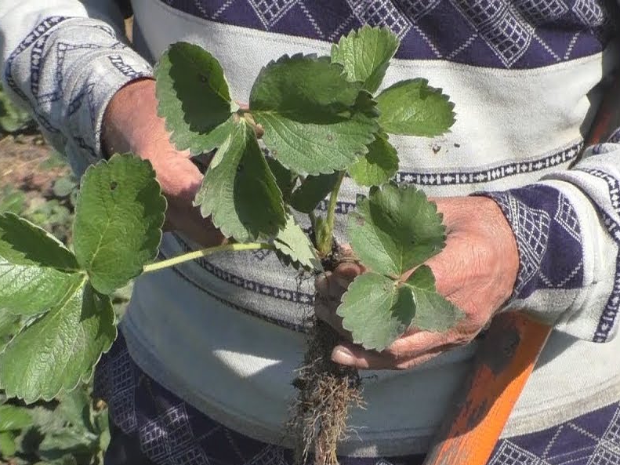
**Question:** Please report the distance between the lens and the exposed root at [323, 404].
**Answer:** 106.7 centimeters

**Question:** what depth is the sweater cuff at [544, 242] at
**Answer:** 104.0 centimeters

